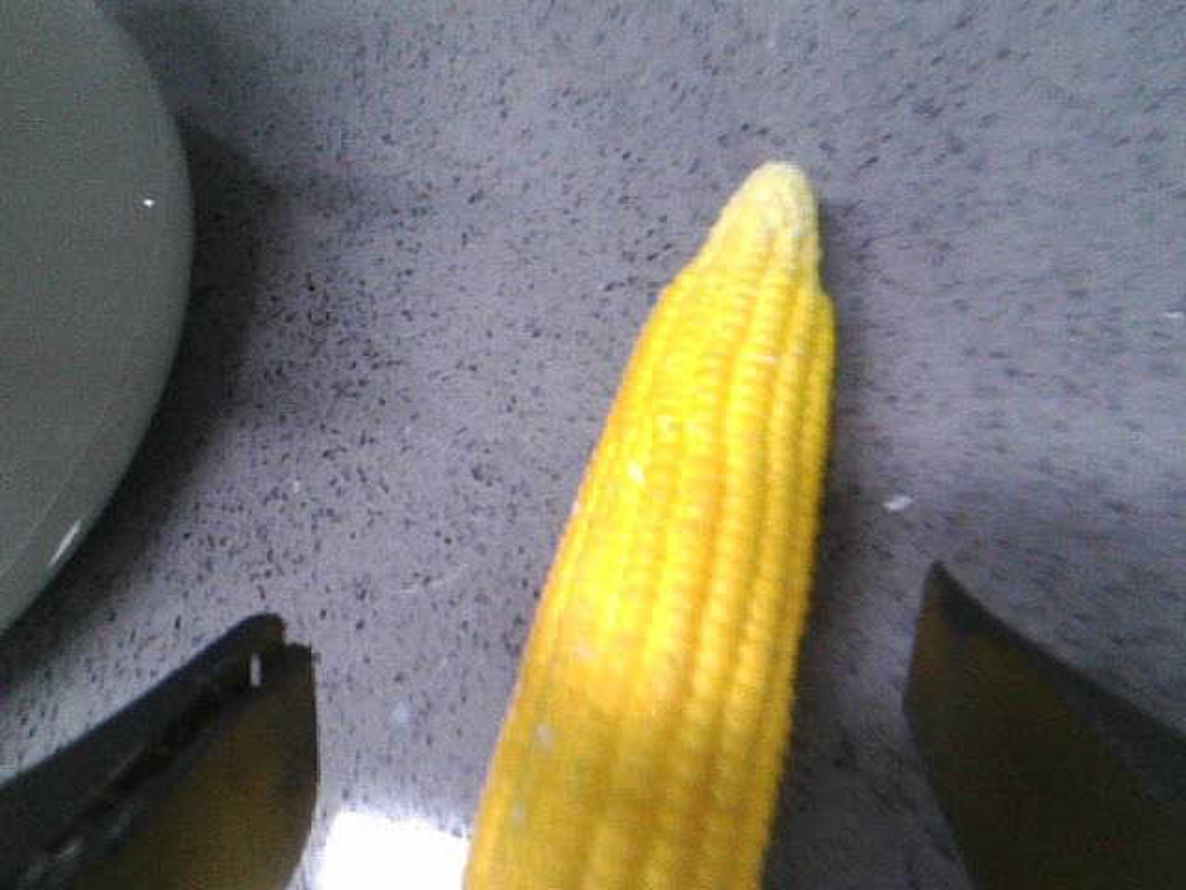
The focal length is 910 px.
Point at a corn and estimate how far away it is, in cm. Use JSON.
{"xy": [636, 770], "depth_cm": 15.2}
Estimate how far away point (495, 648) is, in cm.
21.2
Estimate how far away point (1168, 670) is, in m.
0.18
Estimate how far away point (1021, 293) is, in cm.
21.2
